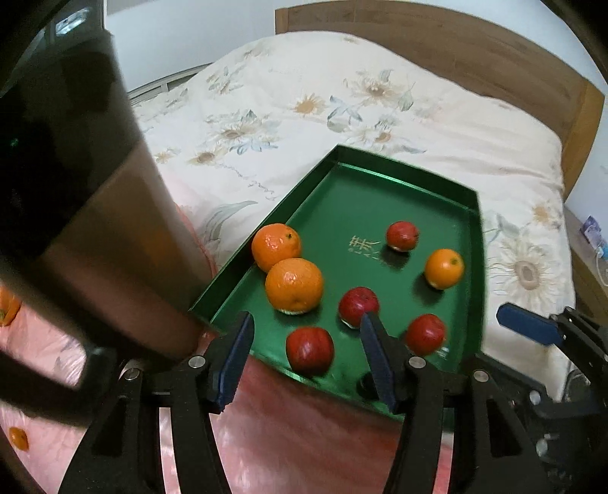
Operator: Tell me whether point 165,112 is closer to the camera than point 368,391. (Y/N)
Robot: N
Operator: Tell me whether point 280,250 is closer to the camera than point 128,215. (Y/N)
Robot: N
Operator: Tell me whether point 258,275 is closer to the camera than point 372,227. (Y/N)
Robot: Y
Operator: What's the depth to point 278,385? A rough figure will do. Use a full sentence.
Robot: Point 278,385 has a depth from the camera of 14 centimetres.
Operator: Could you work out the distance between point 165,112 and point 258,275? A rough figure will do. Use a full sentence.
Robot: distance from point 165,112 to point 258,275 is roughly 78 centimetres
